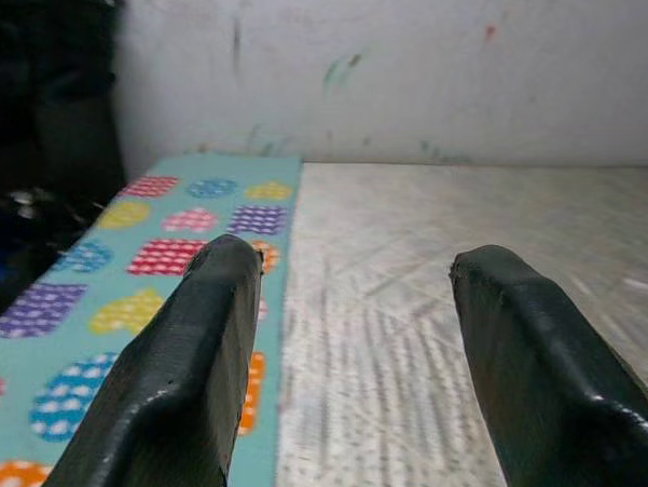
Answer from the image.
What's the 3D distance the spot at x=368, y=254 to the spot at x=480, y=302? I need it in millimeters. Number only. 798
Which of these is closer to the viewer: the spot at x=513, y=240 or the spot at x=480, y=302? spot at x=480, y=302
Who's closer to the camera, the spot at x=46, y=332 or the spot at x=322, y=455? spot at x=322, y=455
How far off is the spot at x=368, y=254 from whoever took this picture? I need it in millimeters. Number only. 883
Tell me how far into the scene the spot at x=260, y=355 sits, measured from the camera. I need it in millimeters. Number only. 626
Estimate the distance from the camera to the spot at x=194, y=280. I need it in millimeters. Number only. 75
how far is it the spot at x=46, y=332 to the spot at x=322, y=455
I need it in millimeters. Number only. 463
